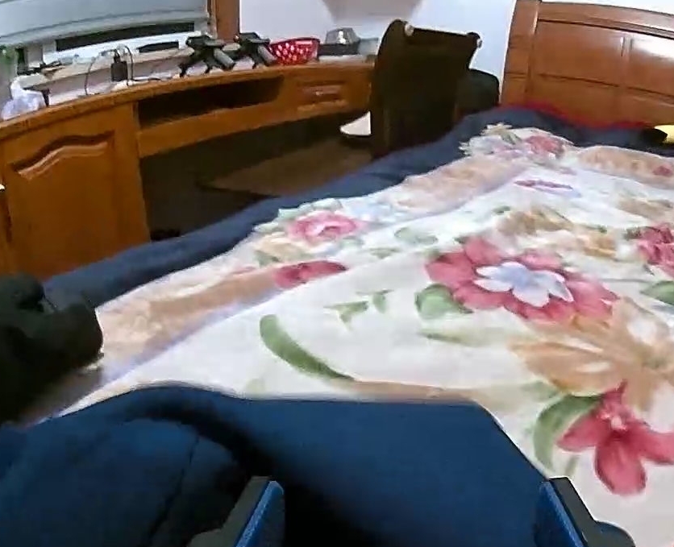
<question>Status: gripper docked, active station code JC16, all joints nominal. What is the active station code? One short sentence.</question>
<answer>The active station code is JC16.</answer>
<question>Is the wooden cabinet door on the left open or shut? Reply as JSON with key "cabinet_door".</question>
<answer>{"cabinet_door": "shut"}</answer>
<question>What distance is the spot at x=534, y=149 from the camera at in meters? Digits only.</question>
<answer>1.104</answer>
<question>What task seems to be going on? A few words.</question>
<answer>Probably handling dark blue fabric or clothing</answer>
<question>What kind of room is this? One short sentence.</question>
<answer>It looks like a bedroom with a wooden desk along the wall.</answer>
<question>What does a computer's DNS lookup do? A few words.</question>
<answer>Turns domain names into IP addresses</answer>
